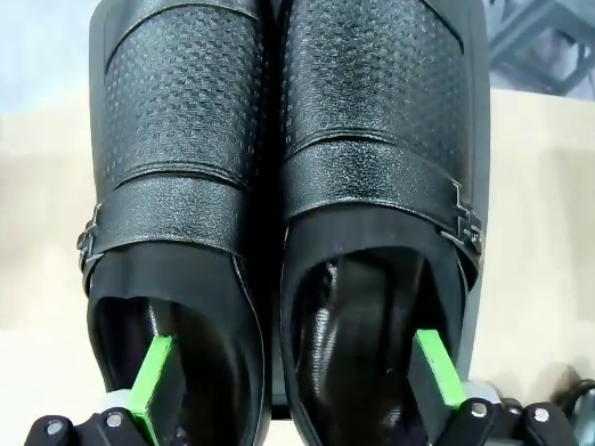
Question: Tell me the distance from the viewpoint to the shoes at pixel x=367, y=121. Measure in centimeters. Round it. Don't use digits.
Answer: Twelve centimetres

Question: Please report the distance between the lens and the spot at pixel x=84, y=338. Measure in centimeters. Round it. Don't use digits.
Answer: Thirty centimetres

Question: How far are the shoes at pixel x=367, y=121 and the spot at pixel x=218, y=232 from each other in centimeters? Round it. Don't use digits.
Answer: Six centimetres

